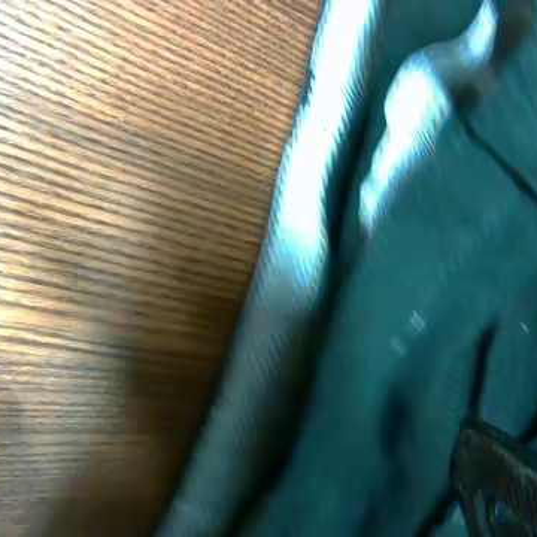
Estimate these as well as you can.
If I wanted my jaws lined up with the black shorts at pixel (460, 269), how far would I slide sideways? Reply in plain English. The TCP must translate sideways to align with the black shorts at pixel (460, 269), by 8.5 centimetres right.
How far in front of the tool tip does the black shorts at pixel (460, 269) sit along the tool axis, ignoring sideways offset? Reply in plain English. The forward offset of the black shorts at pixel (460, 269) from the gripper's fingertips along the approach axis is 8.3 centimetres.
